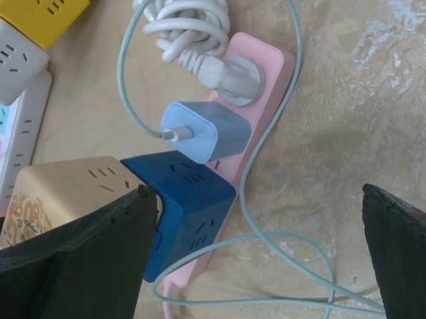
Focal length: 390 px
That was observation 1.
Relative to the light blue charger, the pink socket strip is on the right in the image.
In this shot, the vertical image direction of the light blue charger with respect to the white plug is down.
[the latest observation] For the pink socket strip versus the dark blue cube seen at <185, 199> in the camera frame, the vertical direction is up.
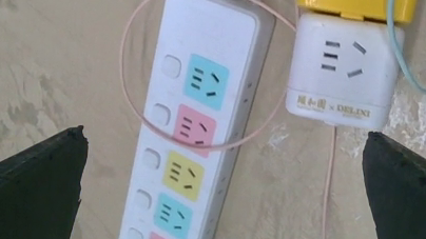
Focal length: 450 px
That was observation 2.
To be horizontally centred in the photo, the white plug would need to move left.
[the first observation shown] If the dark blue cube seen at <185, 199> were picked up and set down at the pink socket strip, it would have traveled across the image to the right.
